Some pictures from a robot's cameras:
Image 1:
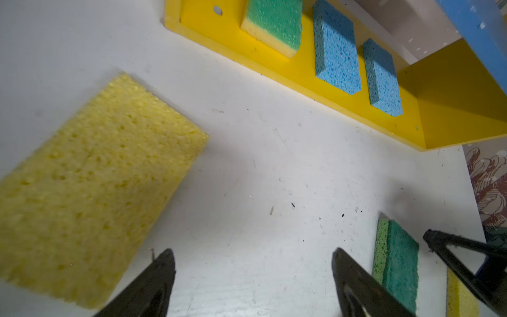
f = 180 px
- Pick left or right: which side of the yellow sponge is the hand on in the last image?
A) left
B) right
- B) right
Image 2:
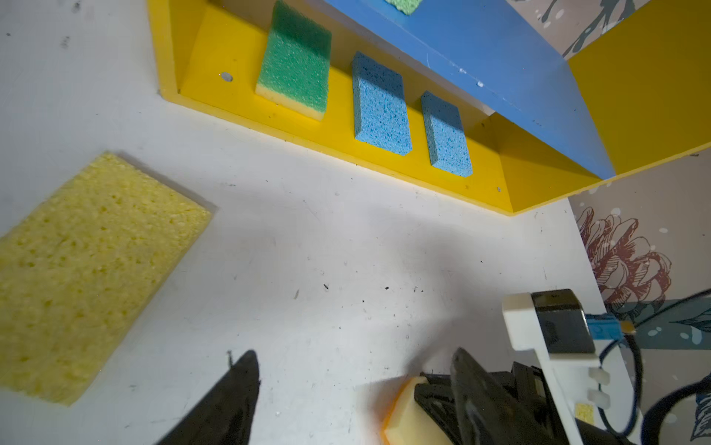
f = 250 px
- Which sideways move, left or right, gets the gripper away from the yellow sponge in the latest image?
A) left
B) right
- B) right
